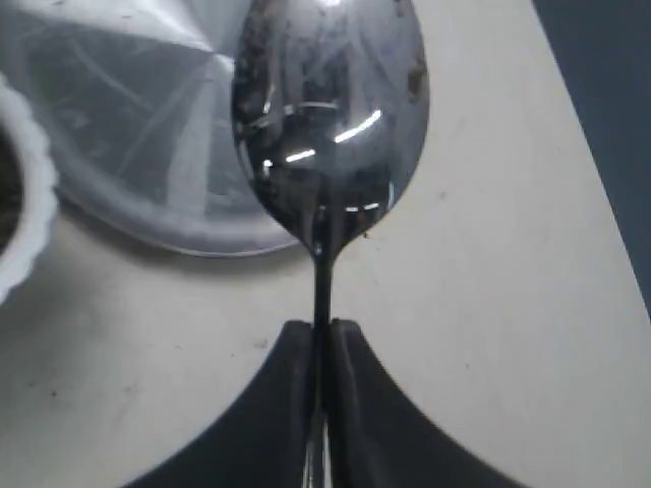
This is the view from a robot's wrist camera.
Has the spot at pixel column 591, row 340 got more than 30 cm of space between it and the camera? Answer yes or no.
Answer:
yes
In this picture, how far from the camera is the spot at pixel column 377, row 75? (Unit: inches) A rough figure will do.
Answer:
Estimated at 4 in.
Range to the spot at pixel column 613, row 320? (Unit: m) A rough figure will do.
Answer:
The spot at pixel column 613, row 320 sits about 0.46 m away.
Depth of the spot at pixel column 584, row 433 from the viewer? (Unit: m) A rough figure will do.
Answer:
About 0.44 m from the camera.
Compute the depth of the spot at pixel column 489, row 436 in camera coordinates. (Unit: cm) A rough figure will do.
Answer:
The spot at pixel column 489, row 436 sits about 40 cm away.
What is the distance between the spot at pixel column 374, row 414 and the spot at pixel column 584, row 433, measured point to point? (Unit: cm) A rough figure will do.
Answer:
The distance is about 46 cm.
